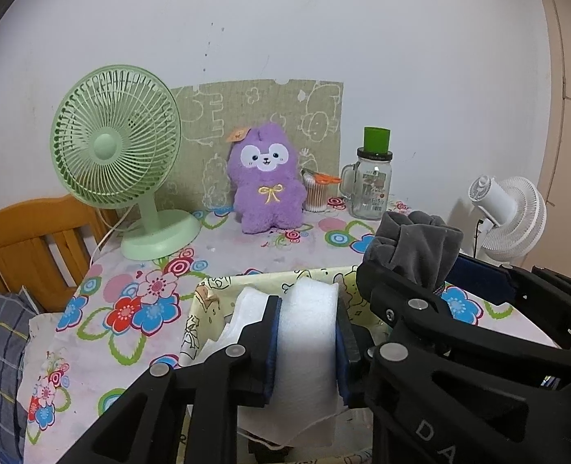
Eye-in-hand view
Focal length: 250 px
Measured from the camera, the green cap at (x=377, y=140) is 0.427 m away.
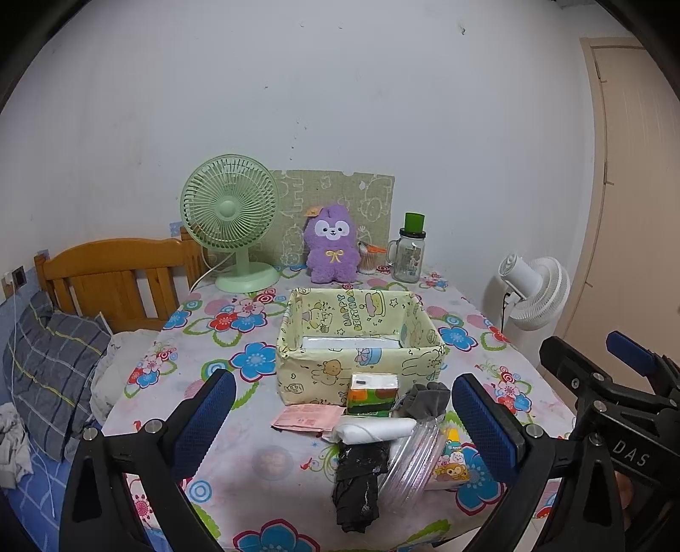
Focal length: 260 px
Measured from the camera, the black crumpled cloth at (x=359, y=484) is 0.194 m away.
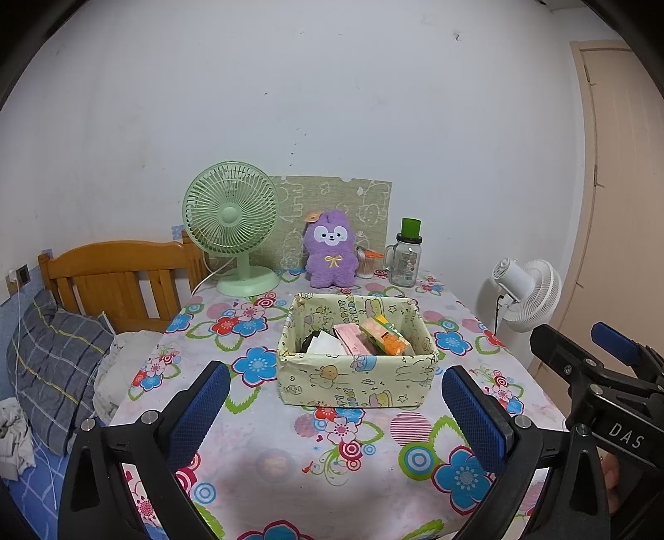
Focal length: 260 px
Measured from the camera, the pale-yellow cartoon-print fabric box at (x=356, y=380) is 0.289 m away.
